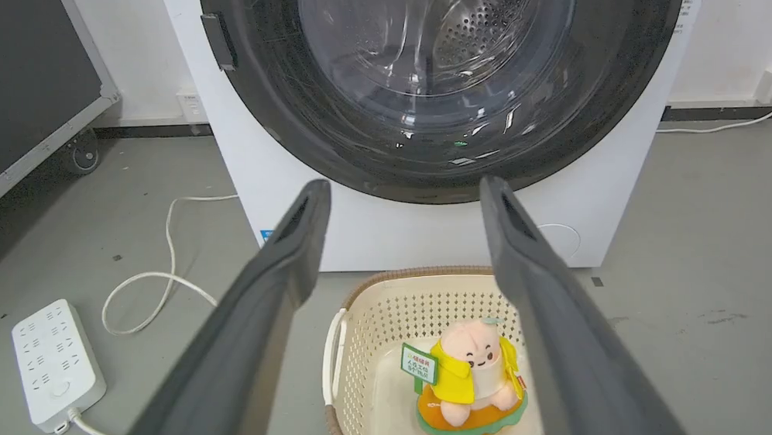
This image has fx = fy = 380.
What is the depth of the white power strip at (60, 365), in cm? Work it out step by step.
True span ≈ 11.1 cm
Edges: (22, 382), (92, 353)
Apparent span = √((92 - 22)² + (382 - 353)²) = 76 px
Distance from the camera = focal length × true span / apparent span = 380 × 11.1 / 76 = 55.5 cm
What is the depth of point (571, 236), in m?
0.631
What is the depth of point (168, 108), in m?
1.141
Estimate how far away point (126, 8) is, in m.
0.964
